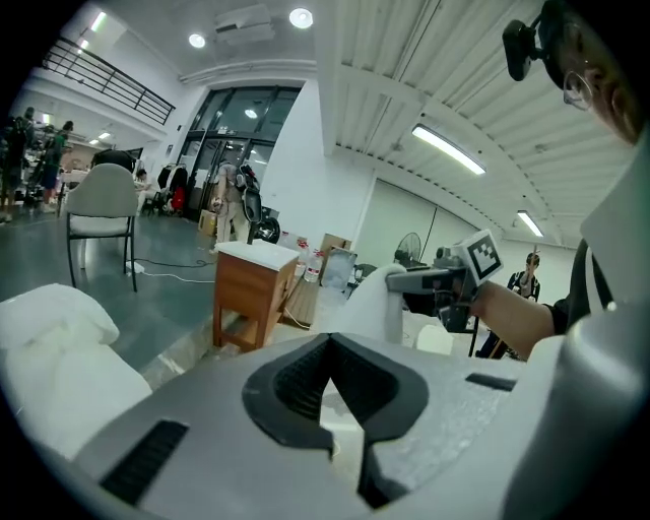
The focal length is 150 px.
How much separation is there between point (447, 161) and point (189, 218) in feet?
20.87

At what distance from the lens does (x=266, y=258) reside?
88.8 centimetres

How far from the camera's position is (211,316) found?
2.824ft

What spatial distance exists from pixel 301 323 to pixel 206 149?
17.673ft

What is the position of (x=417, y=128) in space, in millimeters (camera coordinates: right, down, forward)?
(1088, -1540, 1345)

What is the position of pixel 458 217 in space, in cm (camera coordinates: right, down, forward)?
(360.7, -108.4, 337.6)

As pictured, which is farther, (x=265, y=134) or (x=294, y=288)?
(x=265, y=134)

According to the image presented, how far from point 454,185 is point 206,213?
17.850 feet

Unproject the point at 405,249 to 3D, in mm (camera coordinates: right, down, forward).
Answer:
(1244, -127, 2260)

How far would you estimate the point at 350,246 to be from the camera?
11.018 feet

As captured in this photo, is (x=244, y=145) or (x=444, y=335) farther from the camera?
(x=244, y=145)

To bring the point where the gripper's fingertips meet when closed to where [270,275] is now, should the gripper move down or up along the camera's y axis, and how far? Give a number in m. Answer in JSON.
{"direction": "down", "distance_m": 0.047}

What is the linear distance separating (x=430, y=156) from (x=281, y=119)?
3770 mm

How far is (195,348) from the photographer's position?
2.315ft

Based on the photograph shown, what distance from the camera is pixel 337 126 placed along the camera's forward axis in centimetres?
228.7

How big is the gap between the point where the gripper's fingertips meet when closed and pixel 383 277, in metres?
0.14

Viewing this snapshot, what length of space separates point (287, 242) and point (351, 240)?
4.571 feet

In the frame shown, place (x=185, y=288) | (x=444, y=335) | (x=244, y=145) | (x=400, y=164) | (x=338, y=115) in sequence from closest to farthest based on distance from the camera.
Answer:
1. (x=185, y=288)
2. (x=444, y=335)
3. (x=338, y=115)
4. (x=400, y=164)
5. (x=244, y=145)

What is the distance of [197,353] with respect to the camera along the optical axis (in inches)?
28.72

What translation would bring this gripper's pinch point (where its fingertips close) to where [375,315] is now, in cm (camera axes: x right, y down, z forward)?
(5.9, 2.7, 9.0)

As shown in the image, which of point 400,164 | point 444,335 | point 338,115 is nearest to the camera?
point 444,335

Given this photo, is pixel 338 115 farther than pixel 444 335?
Yes

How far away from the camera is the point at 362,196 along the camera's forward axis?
10.649ft

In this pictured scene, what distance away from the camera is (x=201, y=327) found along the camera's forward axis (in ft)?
2.49

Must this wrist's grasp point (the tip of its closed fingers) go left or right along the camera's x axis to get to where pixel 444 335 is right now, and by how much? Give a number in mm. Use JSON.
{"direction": "right", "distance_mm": 1347}

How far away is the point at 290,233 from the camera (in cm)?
336.0

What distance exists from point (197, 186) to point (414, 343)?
231.64 inches
